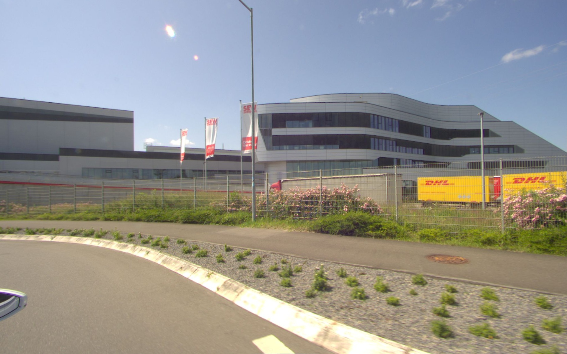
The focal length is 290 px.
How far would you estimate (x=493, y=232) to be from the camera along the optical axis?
7.17 m

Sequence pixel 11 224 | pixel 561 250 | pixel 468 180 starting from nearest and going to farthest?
pixel 561 250, pixel 11 224, pixel 468 180

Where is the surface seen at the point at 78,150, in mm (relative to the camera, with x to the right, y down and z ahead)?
(-49563, -7467, 69829)

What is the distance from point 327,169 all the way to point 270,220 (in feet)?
9.58

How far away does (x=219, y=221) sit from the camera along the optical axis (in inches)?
473

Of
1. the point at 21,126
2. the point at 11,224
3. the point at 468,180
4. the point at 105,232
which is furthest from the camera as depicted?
the point at 21,126

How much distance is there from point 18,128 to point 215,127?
82215 millimetres

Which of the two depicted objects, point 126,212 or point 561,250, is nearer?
point 561,250

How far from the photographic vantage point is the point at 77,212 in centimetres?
1748

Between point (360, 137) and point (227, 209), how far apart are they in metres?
47.1

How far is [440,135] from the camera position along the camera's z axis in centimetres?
7213

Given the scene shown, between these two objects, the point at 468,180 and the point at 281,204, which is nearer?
the point at 281,204

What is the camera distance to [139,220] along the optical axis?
14.5 meters

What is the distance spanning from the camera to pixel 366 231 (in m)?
8.43

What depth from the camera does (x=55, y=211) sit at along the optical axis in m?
18.7

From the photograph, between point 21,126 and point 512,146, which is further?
point 21,126

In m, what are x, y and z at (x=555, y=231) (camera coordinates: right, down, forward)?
(5.91, 1.02, 6.32)

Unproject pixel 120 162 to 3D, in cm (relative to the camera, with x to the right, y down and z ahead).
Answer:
(-4181, -486, 7430)

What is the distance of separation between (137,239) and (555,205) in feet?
37.2

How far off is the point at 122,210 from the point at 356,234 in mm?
13252

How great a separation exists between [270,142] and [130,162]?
42.7 metres

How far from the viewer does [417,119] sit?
2605 inches

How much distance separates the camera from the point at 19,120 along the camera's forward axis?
7908 cm
